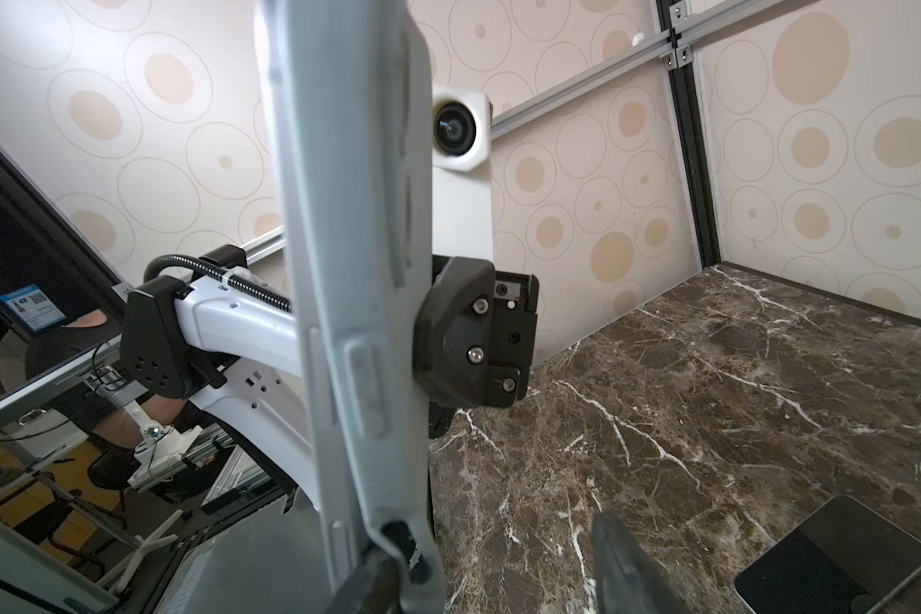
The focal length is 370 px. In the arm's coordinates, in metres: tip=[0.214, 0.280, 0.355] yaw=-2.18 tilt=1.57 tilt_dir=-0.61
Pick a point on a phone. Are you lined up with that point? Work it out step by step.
Phone: pixel (826, 576)
Where the gripper would land if it went straight down: (498, 533)
Gap right in the picture ≈ 0.176 m
Gap up in the picture ≈ 0.129 m, after correcting for the viewing angle (in raw pixels, the point is below the landing spot)
Picture right, in the arm's axes = (cos(yaw), sin(yaw)) = (cos(-2.18), sin(-2.18)) = (-0.572, -0.820)
Picture up, in the arm's axes = (-sin(yaw), cos(yaw)) = (0.820, -0.572)
Move = gap right * picture right + gap up * picture up = 0.176 * (-0.572, -0.820) + 0.129 * (0.820, -0.572) = (0.005, -0.218) m
New position = tip + move = (0.214, 0.280) + (0.005, -0.218) = (0.219, 0.062) m
Distance to move = sqrt(0.005^2 + (-0.218)^2) = 0.218 m
Lined up (within 0.02 m)? 0.218 >= 0.02, so no
